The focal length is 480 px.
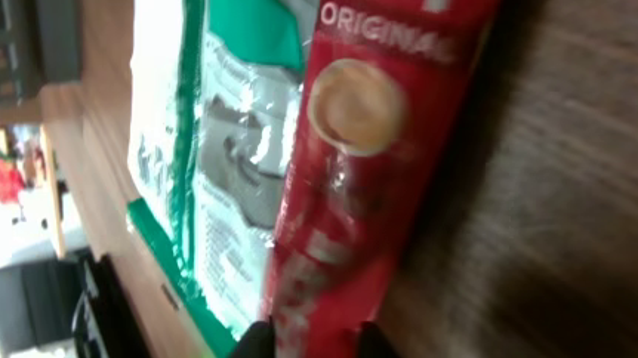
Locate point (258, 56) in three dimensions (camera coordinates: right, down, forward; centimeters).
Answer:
(-1.4, -2.9, 11.3)

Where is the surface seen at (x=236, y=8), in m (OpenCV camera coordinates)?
(-0.020, -0.041, 0.115)

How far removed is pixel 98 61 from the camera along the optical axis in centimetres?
32.6

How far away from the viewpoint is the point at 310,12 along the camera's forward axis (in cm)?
9.7

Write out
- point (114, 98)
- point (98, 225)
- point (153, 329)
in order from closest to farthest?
point (114, 98) → point (153, 329) → point (98, 225)

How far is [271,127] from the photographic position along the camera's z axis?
117mm

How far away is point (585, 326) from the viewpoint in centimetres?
7.5

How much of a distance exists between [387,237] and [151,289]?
0.26 meters

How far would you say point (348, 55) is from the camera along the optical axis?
80mm

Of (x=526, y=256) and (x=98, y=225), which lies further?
(x=98, y=225)

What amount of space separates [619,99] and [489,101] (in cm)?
2.0

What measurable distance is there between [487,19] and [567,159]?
24 mm

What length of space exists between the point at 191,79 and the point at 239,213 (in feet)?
0.16

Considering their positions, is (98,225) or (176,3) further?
(98,225)

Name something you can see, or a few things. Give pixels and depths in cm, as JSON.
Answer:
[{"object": "red coffee sachet", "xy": [357, 110], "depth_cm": 8.2}]

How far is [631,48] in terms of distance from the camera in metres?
0.06

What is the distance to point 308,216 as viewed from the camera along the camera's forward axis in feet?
0.32

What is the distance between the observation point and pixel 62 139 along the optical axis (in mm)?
556
